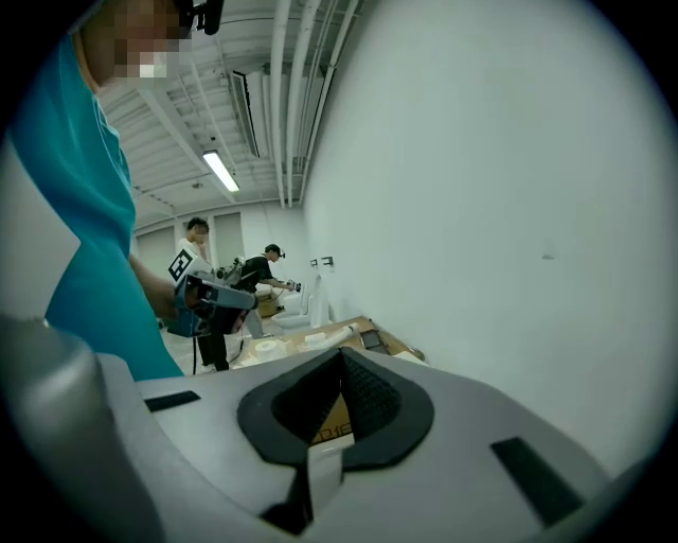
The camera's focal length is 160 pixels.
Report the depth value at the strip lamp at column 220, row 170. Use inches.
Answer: 71.9 in
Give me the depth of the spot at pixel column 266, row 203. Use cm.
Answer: 376.6 cm
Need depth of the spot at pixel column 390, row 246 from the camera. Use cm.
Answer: 73.5 cm
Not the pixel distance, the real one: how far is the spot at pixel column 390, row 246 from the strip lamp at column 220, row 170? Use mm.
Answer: 2675 mm
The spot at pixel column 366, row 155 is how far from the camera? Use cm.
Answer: 78.0 cm
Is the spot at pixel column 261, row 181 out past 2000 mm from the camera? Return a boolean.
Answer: true
